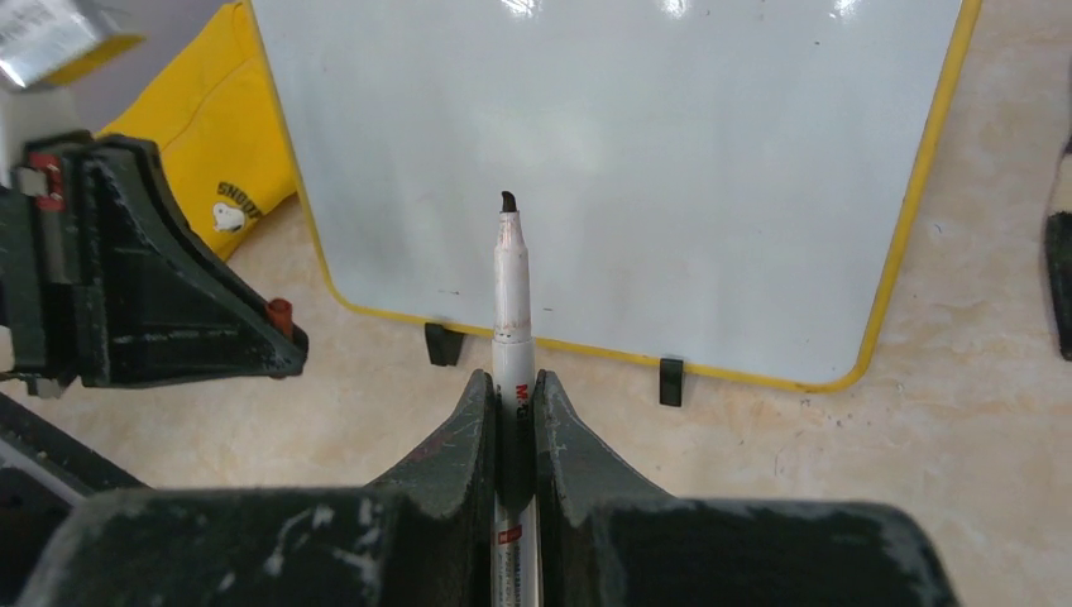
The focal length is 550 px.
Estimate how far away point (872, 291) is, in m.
0.256
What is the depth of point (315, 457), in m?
0.395
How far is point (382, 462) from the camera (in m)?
0.378
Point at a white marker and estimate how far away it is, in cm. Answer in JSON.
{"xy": [515, 540], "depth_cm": 12.0}
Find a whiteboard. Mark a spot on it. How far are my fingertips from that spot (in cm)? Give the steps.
Where the fingertips would meet: at (521, 382), depth ≈ 14.9 cm
Whiteboard: at (694, 129), depth ≈ 25.1 cm
Ahead = object depth - fingertip depth = 25.1 - 14.9 = 10.2 cm
Right of the fingertips ≈ 7.7 cm
Down from the fingertips ≈ -10.2 cm
Total distance = sqrt(ahead^2 + right^2 + down^2) = sqrt(10.2^2 + 7.7^2 + (-10.2)^2) = 16.4 cm
